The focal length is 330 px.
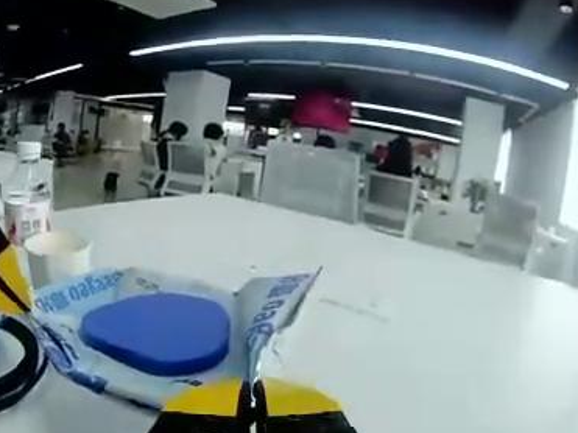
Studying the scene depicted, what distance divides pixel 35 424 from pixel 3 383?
1.69 inches

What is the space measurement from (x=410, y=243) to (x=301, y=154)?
2.689 ft

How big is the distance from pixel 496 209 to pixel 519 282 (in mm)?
1981

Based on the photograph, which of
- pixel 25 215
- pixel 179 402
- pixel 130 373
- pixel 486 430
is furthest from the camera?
pixel 25 215

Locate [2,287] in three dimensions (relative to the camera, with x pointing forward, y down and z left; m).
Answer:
(0.159, 0.047, 0.195)

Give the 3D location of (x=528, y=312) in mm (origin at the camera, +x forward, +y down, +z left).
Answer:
(523, 183, -497)

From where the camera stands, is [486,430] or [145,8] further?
[145,8]

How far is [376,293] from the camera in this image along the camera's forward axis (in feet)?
1.70

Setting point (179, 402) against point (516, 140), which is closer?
point (179, 402)

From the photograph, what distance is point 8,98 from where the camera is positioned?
3696mm

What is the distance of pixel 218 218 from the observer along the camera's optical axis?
0.84m

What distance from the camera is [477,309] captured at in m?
0.51

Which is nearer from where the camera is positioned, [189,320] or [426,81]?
[189,320]

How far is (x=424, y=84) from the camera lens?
183.07 inches

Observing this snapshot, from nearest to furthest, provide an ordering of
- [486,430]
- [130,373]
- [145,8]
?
1. [130,373]
2. [486,430]
3. [145,8]

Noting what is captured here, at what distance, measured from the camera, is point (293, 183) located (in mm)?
1609

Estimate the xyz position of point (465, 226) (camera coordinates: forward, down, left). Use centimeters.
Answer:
(255.1, 6.9, -151.4)

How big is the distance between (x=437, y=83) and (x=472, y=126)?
2.895 ft

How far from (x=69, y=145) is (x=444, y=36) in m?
5.39

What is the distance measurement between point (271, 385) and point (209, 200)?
103.1cm

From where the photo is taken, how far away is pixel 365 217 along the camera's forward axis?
8.806ft

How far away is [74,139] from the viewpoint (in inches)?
168.51

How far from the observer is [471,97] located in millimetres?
4525
